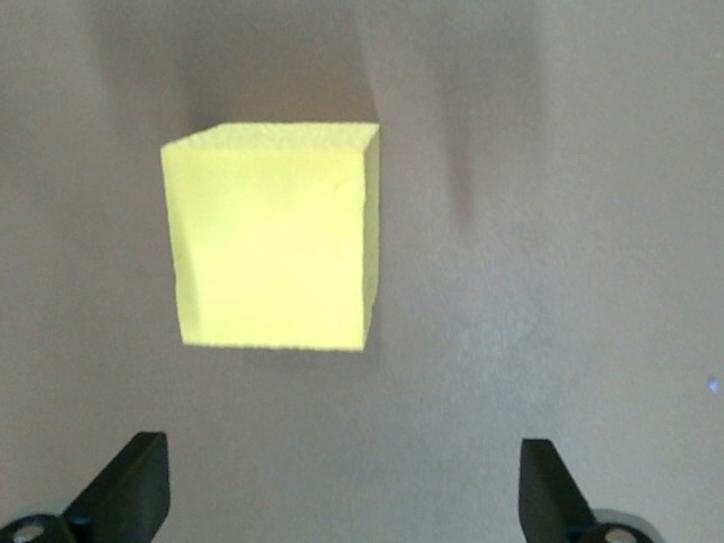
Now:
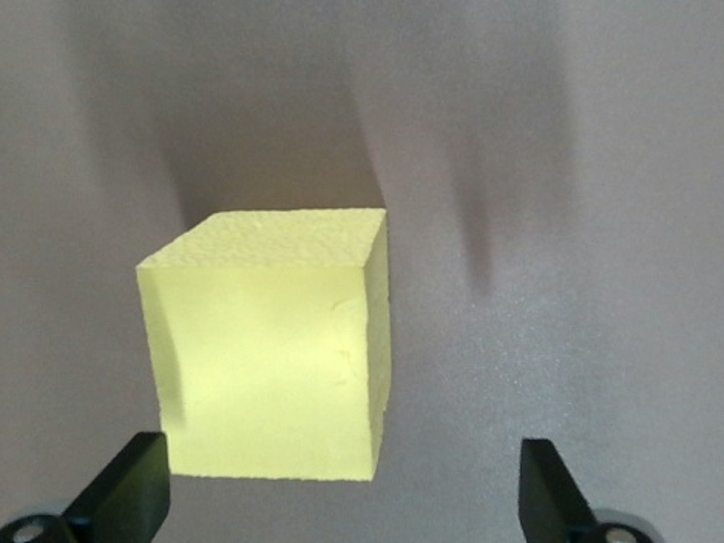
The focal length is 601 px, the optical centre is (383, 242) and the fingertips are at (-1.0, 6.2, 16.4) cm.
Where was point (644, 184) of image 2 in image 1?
[608, 107]
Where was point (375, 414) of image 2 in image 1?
[367, 296]
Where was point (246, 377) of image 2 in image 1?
[254, 252]
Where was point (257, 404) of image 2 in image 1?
[263, 277]
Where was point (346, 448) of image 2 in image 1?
[341, 319]
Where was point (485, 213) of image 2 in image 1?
[467, 130]
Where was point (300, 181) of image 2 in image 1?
[302, 97]
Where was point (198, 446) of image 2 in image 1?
[208, 316]
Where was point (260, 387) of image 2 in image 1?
[266, 262]
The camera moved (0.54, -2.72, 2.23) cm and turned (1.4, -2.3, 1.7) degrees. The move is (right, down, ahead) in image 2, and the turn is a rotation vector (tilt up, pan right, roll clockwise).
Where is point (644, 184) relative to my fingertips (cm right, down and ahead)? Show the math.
In image 1: (608, 107)
Lens distortion: small
Without the rotation = (608, 107) rotated by (-1.4, 2.3, -1.7) degrees = (631, 113)
Parallax in y = 113 - 184 = -71 px
Pixels from centre = 113 - 242 = -129 px
Depth = (focal length * move down - pixels from centre * move ahead) / parallax = (601 * (-2.72) - (-129) * 2.23) / (-71) = (-1634.72 - (-287.67)) / (-71) = -1347.05 / (-71) = 19.0 cm
Right of the camera = (x - centre x) * depth / focal length = (644 - 383) * 19.0 / 601 = 8.3 cm
Down from the camera = (y - centre y) * depth / focal length = (184 - 242) * 19.0 / 601 = -1.8 cm
From the fingertips = (right, down, depth) - fingertips = (8.3, -1.8, 19.0) - (-1.0, 6.2, 16.4) = (9.3, -8.0, 2.6) cm
Between the fingers? no
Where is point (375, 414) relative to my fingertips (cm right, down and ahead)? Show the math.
In image 1: (367, 296)
Lens distortion: small
Without the rotation = (367, 296) rotated by (-1.4, 2.3, -1.7) degrees = (393, 311)
Parallax in y = 311 - 414 = -103 px
Pixels from centre = 311 - 242 = 69 px
Depth = (focal length * move down - pixels from centre * move ahead) / parallax = (601 * (-2.72) - 69 * 2.23) / (-103) = (-1634.72 - 153.87) / (-103) = -1788.59 / (-103) = 17.4 cm
Right of the camera = (x - centre x) * depth / focal length = (375 - 383) * 17.4 / 601 = -0.2 cm
Down from the camera = (y - centre y) * depth / focal length = (414 - 242) * 17.4 / 601 = 5.0 cm
From the fingertips = (right, down, depth) - fingertips = (-0.2, 5.0, 17.4) - (-1.0, 6.2, 16.4) = (0.8, -1.2, 1.0) cm
Between the fingers? maybe
